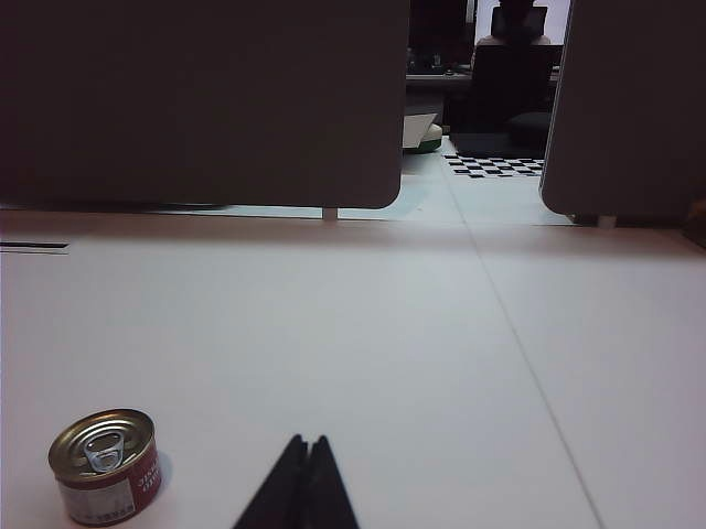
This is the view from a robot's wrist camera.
- I need to point straight at the can at 104,462. How much left/right, how much up/down? Reply in plain English.
- In the wrist camera view, aligning the jaws with the can at 104,462 takes a move of 13.2 centimetres to the left and 15.4 centimetres down.
- Distance the end effector must still advance to come level with the can at 104,462? Reply in plain English.
- The remaining forward travel before the fingers are even with the can at 104,462 is 11.2 centimetres.
